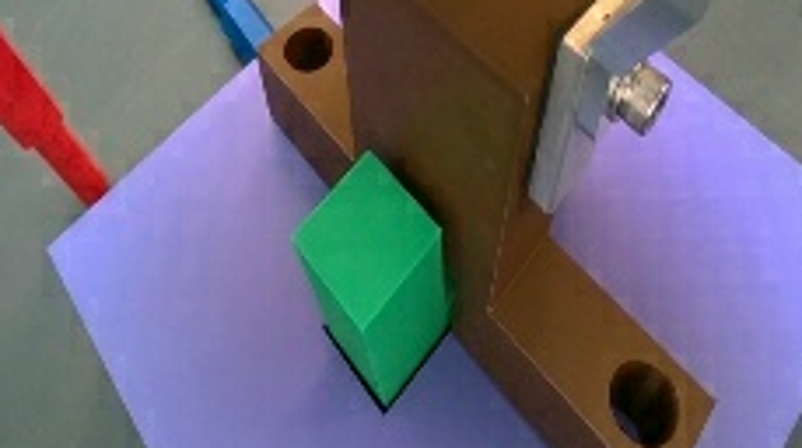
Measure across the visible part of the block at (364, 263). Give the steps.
Physical size: about 6.0 cm
Endpoints: (316, 209), (437, 345)
Size in pixels = sqrt((437 - 316)^2 + (345 - 209)^2) = 182 px
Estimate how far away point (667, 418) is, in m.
0.17
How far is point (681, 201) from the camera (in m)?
0.21
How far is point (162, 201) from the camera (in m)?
0.22
